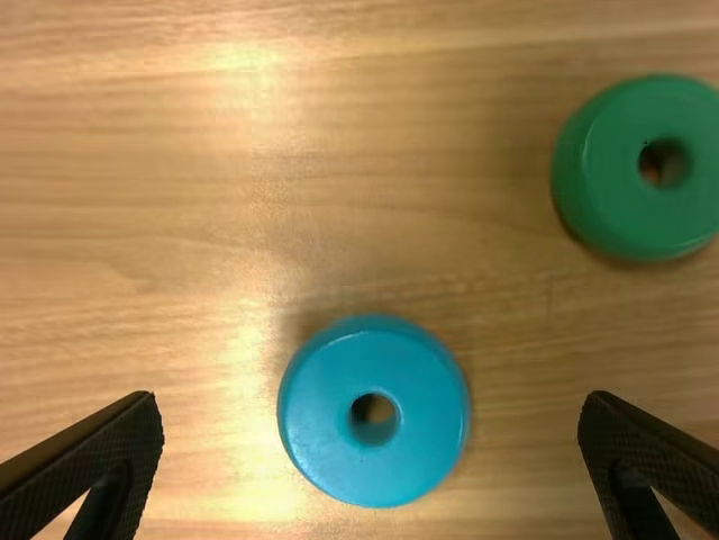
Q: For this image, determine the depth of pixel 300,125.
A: Approx. 6.0 inches.
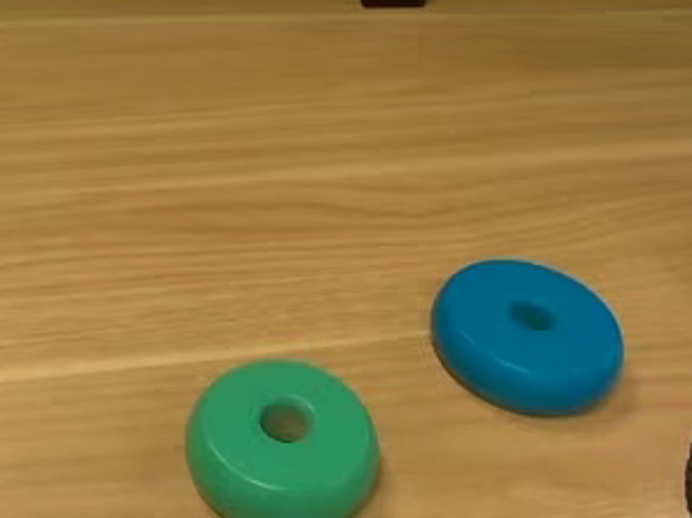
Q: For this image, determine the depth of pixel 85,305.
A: Approx. 13.1 inches.
